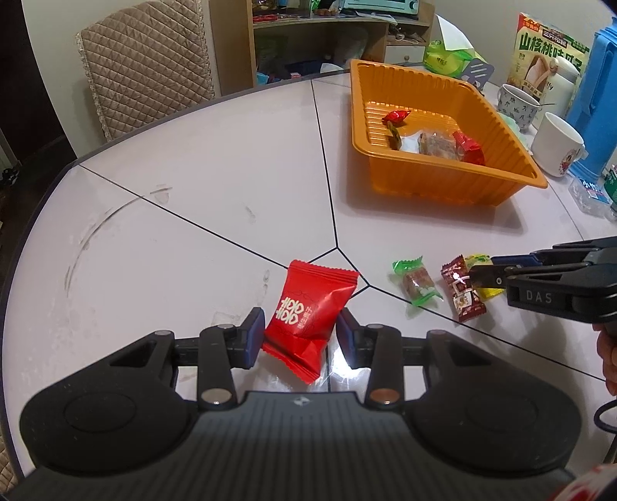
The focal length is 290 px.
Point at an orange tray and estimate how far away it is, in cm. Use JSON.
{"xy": [440, 103], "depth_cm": 39.6}
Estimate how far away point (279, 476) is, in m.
0.038
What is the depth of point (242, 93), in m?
0.445
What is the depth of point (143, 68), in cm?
71.8
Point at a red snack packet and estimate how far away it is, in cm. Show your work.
Pixel: (316, 293)
Edges: (286, 364), (326, 267)
Span in the image = sqrt((326 - 286)^2 + (364 - 267)^2) = 105 px
True span: about 5.6 cm
Depth = focal length * true span / span in the image = 290 * 5.6 / 105 = 15.5 cm
